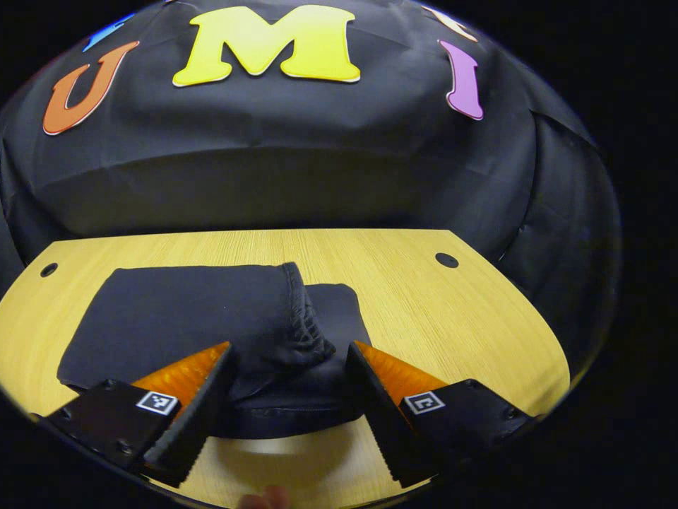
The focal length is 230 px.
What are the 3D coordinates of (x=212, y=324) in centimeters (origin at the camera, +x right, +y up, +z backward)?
(-11.4, -7.4, -17.5)

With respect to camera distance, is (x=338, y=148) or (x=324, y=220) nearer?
(x=338, y=148)

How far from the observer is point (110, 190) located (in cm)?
27.0

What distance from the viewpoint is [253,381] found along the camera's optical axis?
12.9 cm

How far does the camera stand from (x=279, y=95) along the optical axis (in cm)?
27.6

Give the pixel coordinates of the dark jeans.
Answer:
(197, 319)

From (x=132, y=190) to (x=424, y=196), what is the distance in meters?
0.652

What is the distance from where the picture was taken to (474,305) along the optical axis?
30.1 cm

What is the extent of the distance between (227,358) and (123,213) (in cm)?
47.4

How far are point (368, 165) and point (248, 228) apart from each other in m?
0.284

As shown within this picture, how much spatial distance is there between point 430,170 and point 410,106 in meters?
0.175

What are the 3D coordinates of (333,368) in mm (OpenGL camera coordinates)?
(0, -97, -151)

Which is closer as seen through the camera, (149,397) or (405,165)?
(149,397)

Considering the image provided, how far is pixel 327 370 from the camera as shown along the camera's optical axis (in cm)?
14.9

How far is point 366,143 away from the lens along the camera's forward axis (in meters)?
0.377

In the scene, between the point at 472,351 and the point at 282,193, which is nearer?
the point at 472,351

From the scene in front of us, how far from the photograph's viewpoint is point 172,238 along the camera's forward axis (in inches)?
13.89

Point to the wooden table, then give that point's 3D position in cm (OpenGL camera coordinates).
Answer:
(452,319), at (15.8, -9.6, -27.0)

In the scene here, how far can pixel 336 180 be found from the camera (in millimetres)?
418
